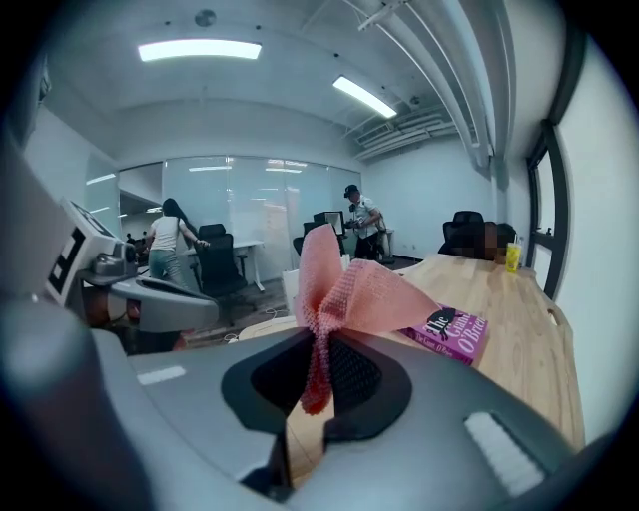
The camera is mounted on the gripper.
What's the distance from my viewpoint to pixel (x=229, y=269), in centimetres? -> That's 171.9 centimetres.
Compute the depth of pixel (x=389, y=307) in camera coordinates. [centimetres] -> 10.0 centimetres from the camera.
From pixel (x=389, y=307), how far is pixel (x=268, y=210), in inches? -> Approximately 116.2 inches.
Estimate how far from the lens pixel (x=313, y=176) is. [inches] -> It's roughly 124.7 inches from the lens.
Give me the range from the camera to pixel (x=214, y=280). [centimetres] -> Approximately 156.1 centimetres.
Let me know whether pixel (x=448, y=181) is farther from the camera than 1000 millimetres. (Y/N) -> Y.
